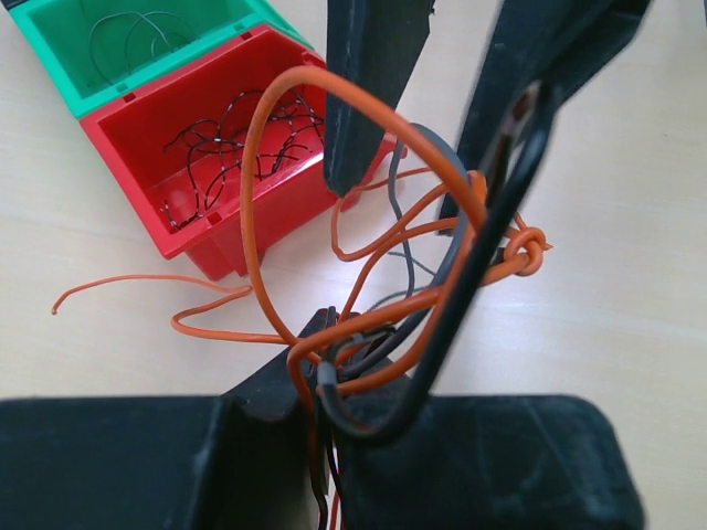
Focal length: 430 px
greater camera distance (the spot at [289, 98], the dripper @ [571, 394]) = Not in the image.
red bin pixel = [209, 237]
